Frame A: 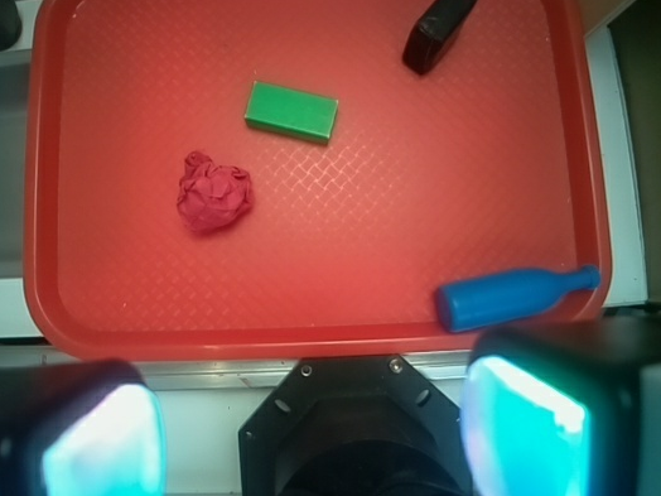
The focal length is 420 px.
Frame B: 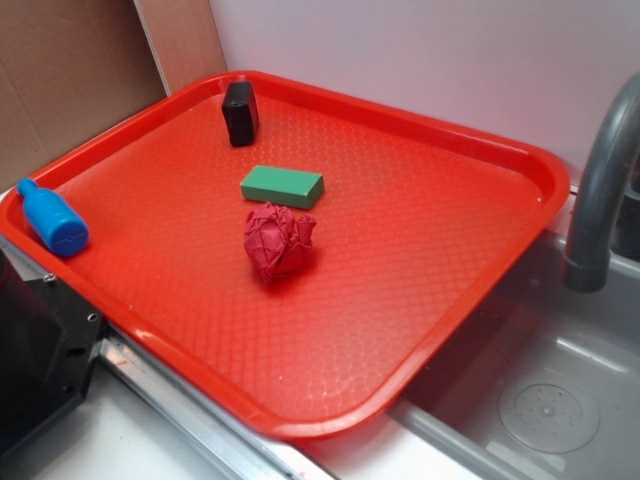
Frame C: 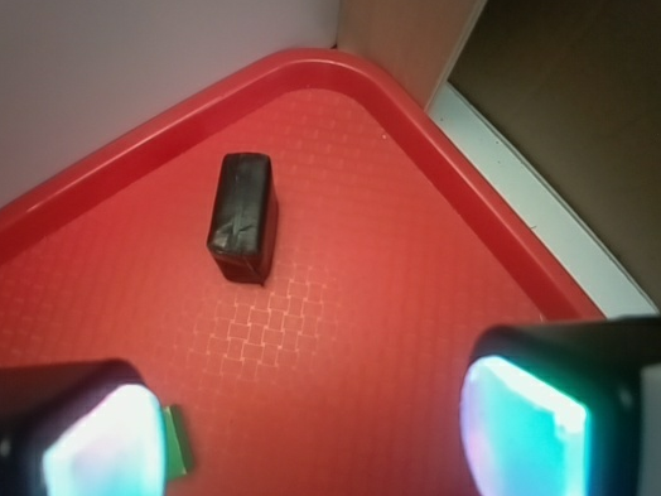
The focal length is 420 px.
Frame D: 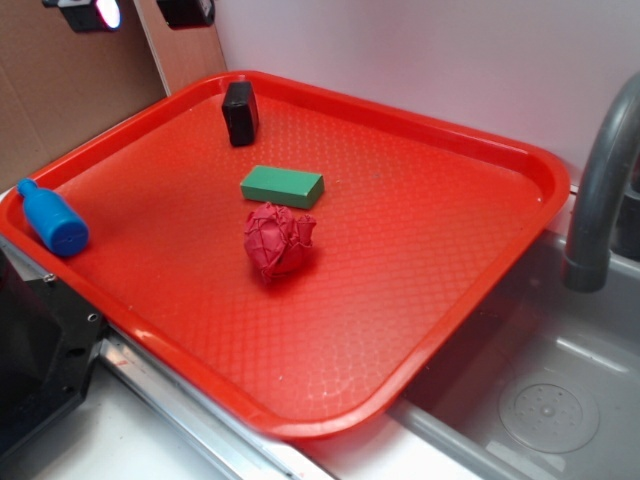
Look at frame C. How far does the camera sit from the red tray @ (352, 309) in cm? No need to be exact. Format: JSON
{"value_cm": 20}

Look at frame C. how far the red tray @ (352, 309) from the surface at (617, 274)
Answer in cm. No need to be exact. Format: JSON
{"value_cm": 15}

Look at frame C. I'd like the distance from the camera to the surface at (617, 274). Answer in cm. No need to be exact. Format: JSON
{"value_cm": 22}

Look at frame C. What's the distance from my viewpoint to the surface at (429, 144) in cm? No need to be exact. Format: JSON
{"value_cm": 21}

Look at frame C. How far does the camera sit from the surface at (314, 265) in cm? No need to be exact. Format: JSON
{"value_cm": 21}

